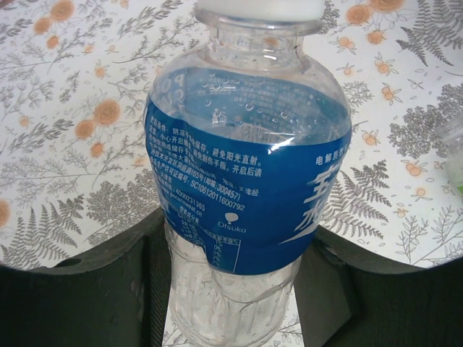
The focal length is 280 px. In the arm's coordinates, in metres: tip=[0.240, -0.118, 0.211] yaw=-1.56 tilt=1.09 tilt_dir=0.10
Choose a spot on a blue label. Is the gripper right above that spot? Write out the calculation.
Blue label: pixel (249, 163)
Where the gripper would land: (231, 209)
Error right in the picture ≈ 0.018 m
Error up in the picture ≈ 0.003 m
Picture right, in the arm's axes = (cos(yaw), sin(yaw)) = (cos(-1.56), sin(-1.56)) = (0.011, -1.000)
Picture up, in the arm's axes = (-sin(yaw), cos(yaw)) = (1.000, 0.011)
Move = error right * picture right + error up * picture up = 0.018 * (0.011, -1.000) + 0.003 * (1.000, 0.011) = (0.003, -0.018) m
Goal = tip + move = (0.240, -0.118) + (0.003, -0.018) = (0.243, -0.136) m
Length of the move = sqrt(0.003^2 + (-0.018)^2) = 0.018 m
Lined up (within 0.02 m)? 0.018 < 0.02, so yes
